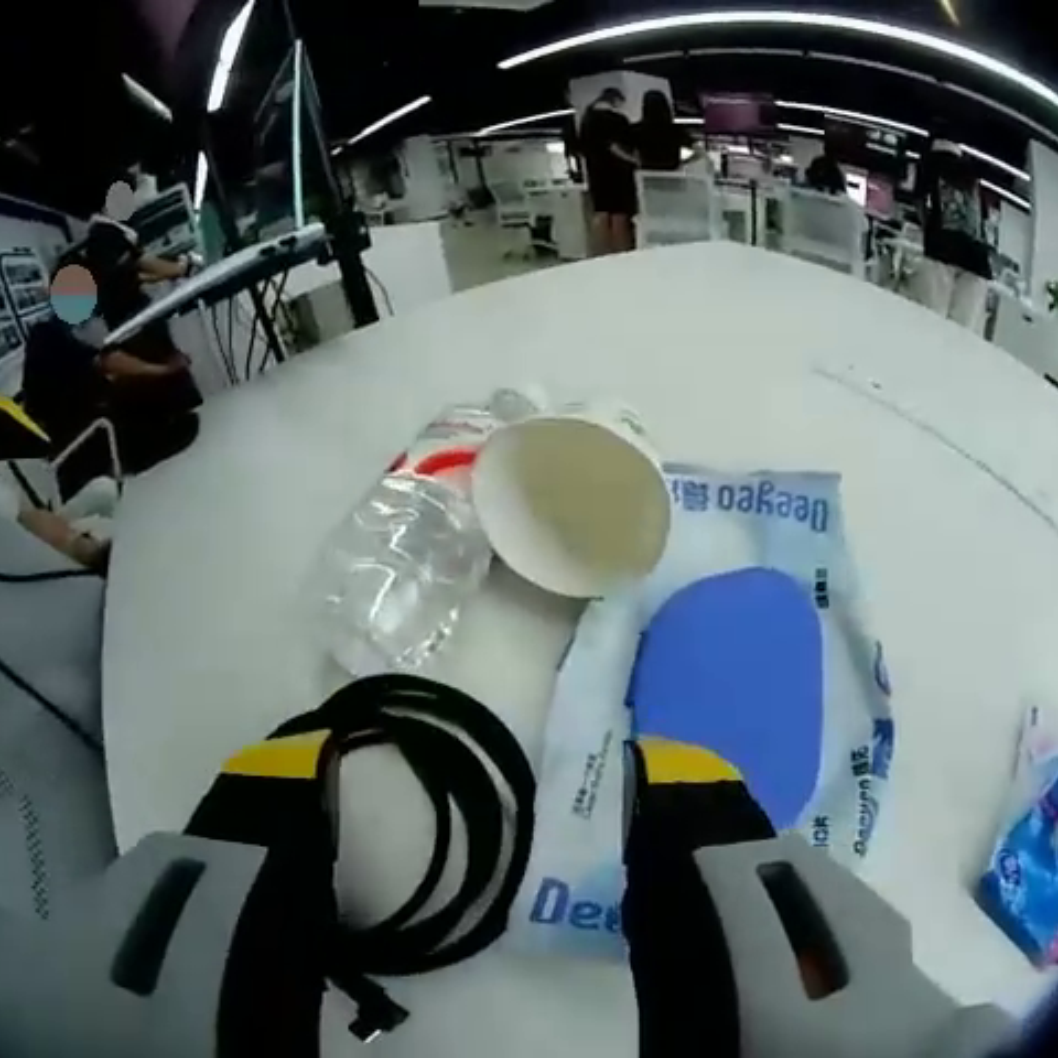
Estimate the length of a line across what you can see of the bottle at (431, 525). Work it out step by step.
True span ≈ 5.7 cm
Edge pixels: (380, 481), (486, 574)
Apparent span = sqrt((486 - 380)^2 + (574 - 481)^2) = 141 px
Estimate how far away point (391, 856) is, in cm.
12.6
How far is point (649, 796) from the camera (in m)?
0.07
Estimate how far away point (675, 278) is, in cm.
53.1
